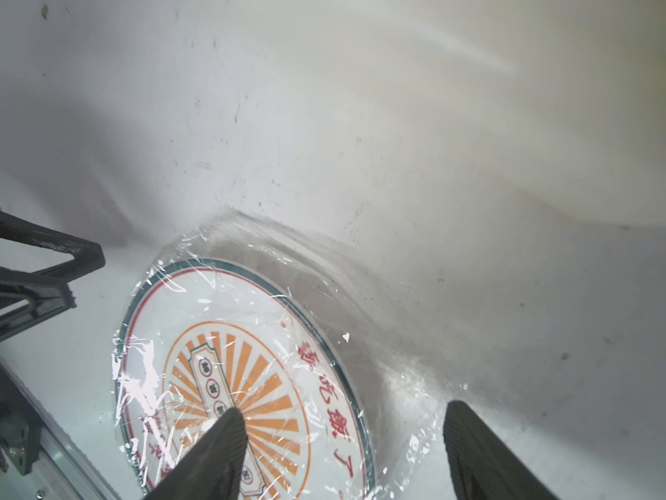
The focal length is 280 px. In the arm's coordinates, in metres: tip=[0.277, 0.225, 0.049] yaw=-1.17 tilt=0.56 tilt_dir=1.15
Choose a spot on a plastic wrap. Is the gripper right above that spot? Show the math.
Plastic wrap: pixel (405, 376)
Spot straight below the gripper: (345, 365)
Error right in the picture ≈ 0.026 m
Error up in the picture ≈ -0.002 m
Picture right, in the arm's axes = (cos(yaw), sin(yaw)) = (cos(-1.17), sin(-1.17)) = (0.390, -0.921)
Picture up, in the arm's axes = (-sin(yaw), cos(yaw)) = (0.921, 0.390)
Move = error right × picture right + error up × picture up = 0.026 × (0.390, -0.921) + (-0.002) × (0.921, 0.390) = (0.008, -0.025) m
Goal = tip + move = (0.277, 0.225) + (0.008, -0.025) = (0.285, 0.200) m
Length of the move = √(0.008² + (-0.025)²) = 0.026 m
Lined up (within 0.02 m)? 0.026 ≥ 0.02, so no
